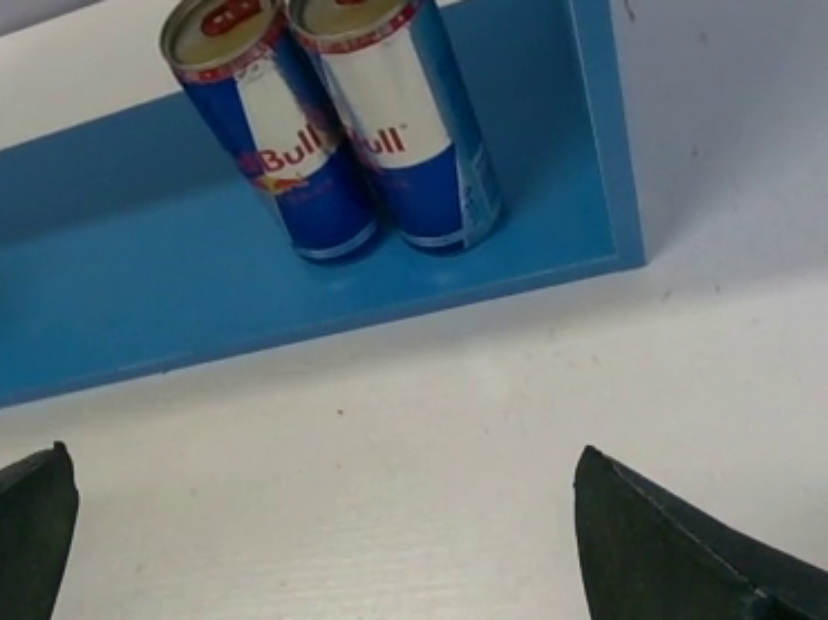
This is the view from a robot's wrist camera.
The left/right displacement of the can @ [365, 19] relative to the tool tip is 0.8 cm to the right.
Depth-wise, along the approach, the can @ [365, 19] lies in front of the fingers by 20.4 cm.
